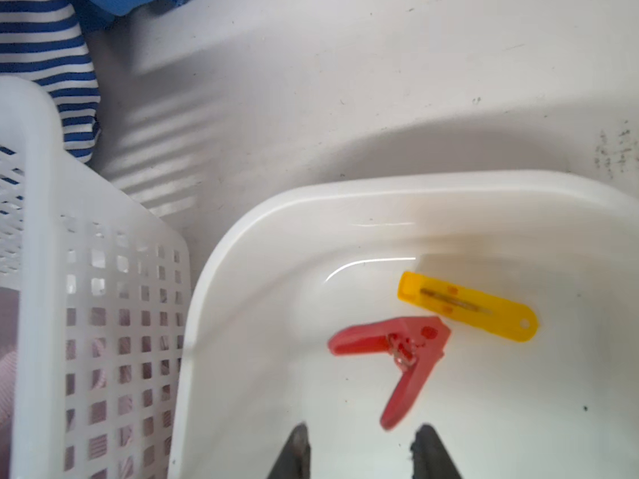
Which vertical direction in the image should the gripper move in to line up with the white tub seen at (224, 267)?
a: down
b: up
b: up
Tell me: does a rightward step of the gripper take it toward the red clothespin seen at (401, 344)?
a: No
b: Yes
b: Yes
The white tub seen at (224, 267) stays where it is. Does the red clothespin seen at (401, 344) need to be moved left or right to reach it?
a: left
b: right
a: left
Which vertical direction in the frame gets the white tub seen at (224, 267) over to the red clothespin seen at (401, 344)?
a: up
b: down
b: down
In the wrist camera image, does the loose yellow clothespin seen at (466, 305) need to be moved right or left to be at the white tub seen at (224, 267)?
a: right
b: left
b: left
